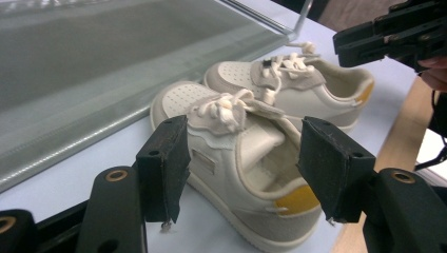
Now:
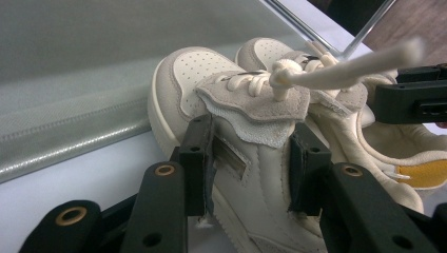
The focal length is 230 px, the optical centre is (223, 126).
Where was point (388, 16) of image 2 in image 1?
out of view
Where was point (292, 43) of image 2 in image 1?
[251, 30]
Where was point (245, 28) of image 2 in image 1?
[211, 26]
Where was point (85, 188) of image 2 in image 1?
[123, 152]
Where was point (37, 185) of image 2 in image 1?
[89, 156]
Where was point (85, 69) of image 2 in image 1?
[96, 77]
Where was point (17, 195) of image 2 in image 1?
[79, 163]
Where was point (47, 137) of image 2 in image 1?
[86, 125]
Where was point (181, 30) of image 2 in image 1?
[160, 36]
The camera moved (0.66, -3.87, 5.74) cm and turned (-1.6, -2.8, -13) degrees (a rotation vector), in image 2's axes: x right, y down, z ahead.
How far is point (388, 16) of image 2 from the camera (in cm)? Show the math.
Same point in image 1: out of view, so can't triangulate
Estimated depth: about 102.6 cm
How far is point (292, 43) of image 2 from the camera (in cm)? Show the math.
Same point in image 1: (251, 30)
Lens distortion: small
Corrected for the turn = (251, 30) rotated by (1.6, 2.8, 13) degrees = (285, 32)
Shift in y = 32 - 43 = -11 px
Pixels from centre = 32 - 126 = -94 px
Depth = (focal length * move down - pixels from centre * move ahead) / shift = (230 * (-3.87) - (-94) * 5.74) / (-11) = (-890.1 - (-539.56)) / (-11) = -350.54 / (-11) = 31.9 cm
